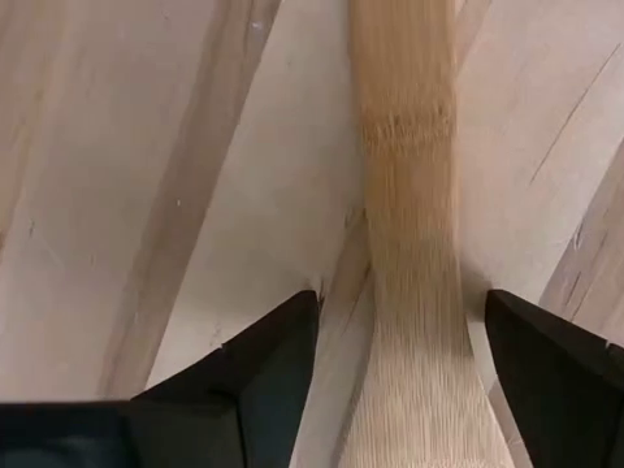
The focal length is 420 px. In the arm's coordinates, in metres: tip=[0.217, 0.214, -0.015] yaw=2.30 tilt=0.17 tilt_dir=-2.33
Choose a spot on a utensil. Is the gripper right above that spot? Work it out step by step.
Utensil: at (414, 299)
Going straight down, the gripper lands at: (404, 306)
Gap right in the picture ≈ 0.002 m
Gap up in the picture ≈ 0.004 m
Picture right, in the arm's axes = (cos(yaw), sin(yaw)) = (cos(2.30), sin(2.30)) = (-0.666, 0.746)
Picture up, in the arm's axes = (-sin(yaw), cos(yaw)) = (-0.746, -0.666)
Move = gap right × picture right + gap up × picture up = 0.002 × (-0.666, 0.746) + 0.004 × (-0.746, -0.666) = (-0.004, -0.001) m
Target = tip + move = (0.217, 0.214) + (-0.004, -0.001) = (0.213, 0.213) m
Distance to move = √((-0.004)² + (-0.001)²) = 0.004 m
Lined up (within 0.02 m)? 0.004 < 0.02, so yes
